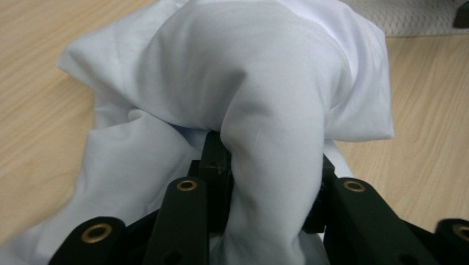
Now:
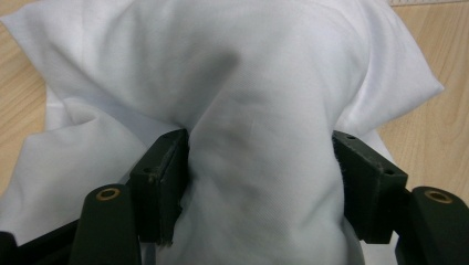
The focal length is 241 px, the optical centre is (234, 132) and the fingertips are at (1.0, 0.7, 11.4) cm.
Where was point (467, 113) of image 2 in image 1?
[428, 133]
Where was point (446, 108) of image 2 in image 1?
[411, 129]
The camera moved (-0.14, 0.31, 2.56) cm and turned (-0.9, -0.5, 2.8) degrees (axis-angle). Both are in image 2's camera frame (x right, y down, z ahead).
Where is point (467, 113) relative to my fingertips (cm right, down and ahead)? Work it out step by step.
Match in image 1: (428, 133)
Lens distortion: small
With the camera's turn undone = (428, 133) rotated by (0.9, 0.5, -2.8) degrees = (431, 120)
Shift in x = 431 - 467 = -36 px
Pixels from centre = 431 - 234 = 197 px
Depth = (focal length * move right - pixels from centre * move ahead) / shift = (241 * (-0.14) - 197 * 2.56) / (-36) = (-33.74 - 504.32) / (-36) = -538.06 / (-36) = 14.9 cm
Right of the camera = (x - centre x) * depth / focal length = (467 - 234) * 14.9 / 241 = 14.4 cm
Down from the camera = (y - centre y) * depth / focal length = (113 - 132) * 14.9 / 241 = -1.2 cm
From the fingertips = (right, down, depth) - fingertips = (14.4, -1.2, 14.9) - (1.0, 0.7, 11.4) = (13.4, -1.9, 3.5) cm
Would closing now pinch that exact spot? no
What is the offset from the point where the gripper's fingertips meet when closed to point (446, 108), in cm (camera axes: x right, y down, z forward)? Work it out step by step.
Match in image 1: (411, 129)
Lens distortion: small
With the camera's turn undone = (411, 129) rotated by (0.9, 0.5, -2.8) degrees = (414, 116)
Shift in x = 414 - 446 = -32 px
Pixels from centre = 414 - 234 = 180 px
Depth = (focal length * move right - pixels from centre * move ahead) / shift = (241 * (-0.14) - 180 * 2.56) / (-32) = (-33.74 - 460.8) / (-32) = -494.54 / (-32) = 15.5 cm
Right of the camera: about 13.8 cm
Down from the camera: about -1.6 cm
From the fingertips = (right, down, depth) - fingertips = (13.8, -1.6, 15.5) - (1.0, 0.7, 11.4) = (12.8, -2.3, 4.1) cm
Would closing now pinch that exact spot? no
